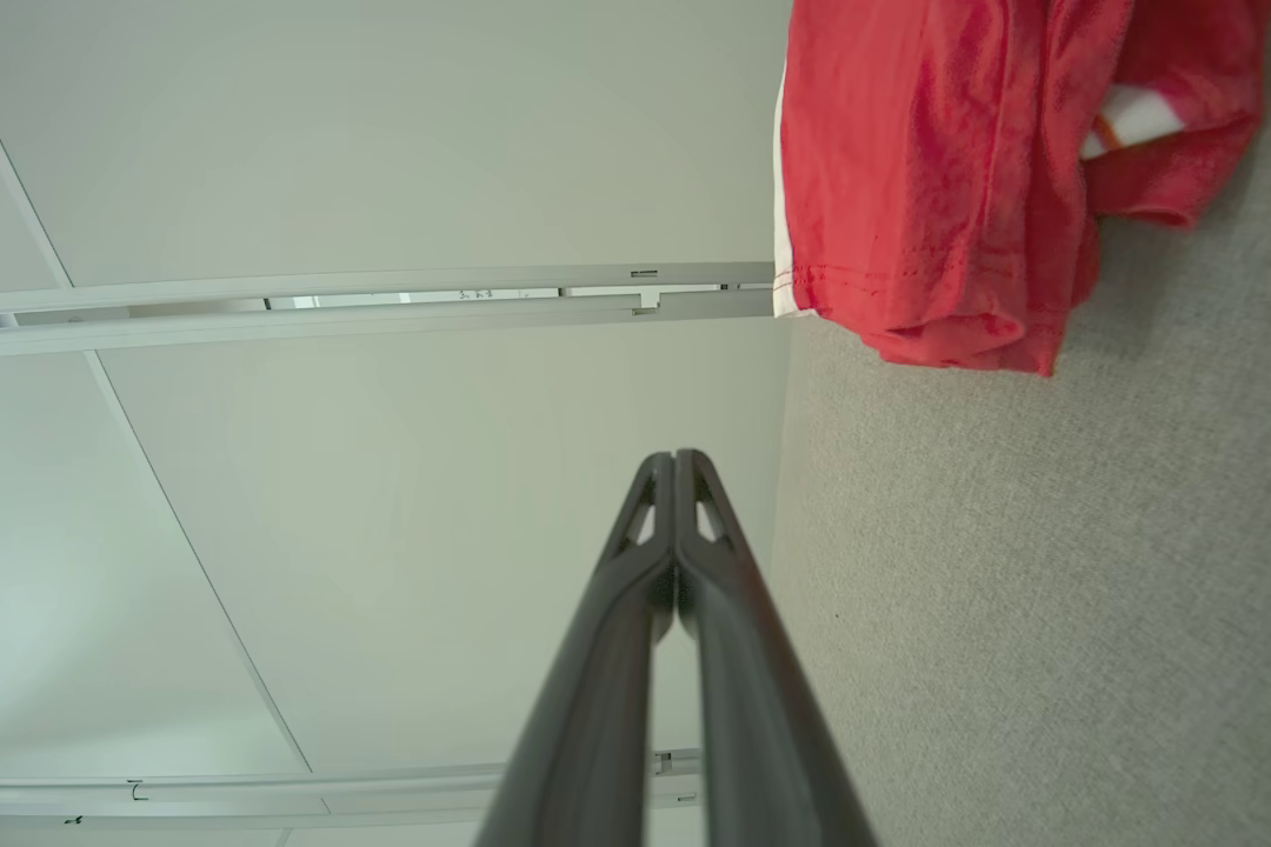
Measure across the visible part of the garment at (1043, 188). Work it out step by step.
True size ≈ 14.5 cm
Edge pixels: (776, 188), (1220, 188)
Size in pixels = 1220 − 776 = 444 px
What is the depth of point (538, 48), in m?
0.65
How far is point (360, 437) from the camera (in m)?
0.85
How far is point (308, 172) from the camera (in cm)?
69.0
